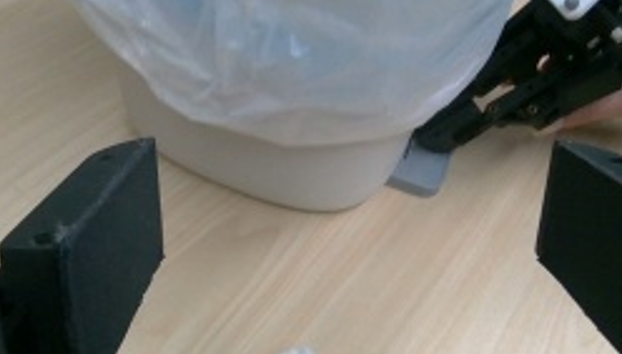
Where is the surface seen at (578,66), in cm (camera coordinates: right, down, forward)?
(14.8, -6.1, 30.0)

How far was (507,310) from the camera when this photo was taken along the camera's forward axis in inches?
12.01

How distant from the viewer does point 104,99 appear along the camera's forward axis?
0.35 m

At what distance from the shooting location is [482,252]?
32.6 centimetres

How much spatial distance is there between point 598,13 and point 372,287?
0.592 feet

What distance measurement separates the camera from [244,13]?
18.1cm

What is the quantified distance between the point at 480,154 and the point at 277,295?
0.18 meters

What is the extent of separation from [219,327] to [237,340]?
11 millimetres

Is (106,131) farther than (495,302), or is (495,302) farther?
(106,131)

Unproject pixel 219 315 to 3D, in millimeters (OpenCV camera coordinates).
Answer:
(-46, 69, 278)

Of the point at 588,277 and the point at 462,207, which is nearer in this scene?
the point at 588,277

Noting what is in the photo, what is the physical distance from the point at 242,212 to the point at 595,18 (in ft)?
0.70

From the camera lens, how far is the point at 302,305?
0.29 meters

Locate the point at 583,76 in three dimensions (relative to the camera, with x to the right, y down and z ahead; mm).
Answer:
(150, -55, 297)

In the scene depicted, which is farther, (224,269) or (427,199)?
(427,199)

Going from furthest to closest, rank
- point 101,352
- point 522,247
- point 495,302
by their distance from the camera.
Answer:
point 522,247 > point 495,302 > point 101,352

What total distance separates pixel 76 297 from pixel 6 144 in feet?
0.97

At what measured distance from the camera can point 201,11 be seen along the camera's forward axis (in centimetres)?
20.0

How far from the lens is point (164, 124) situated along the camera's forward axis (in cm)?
29.9

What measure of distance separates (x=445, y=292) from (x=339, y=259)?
2.37 inches

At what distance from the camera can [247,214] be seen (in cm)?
31.6

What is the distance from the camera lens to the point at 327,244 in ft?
1.03

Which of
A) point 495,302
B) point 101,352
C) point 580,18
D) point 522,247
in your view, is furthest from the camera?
point 522,247
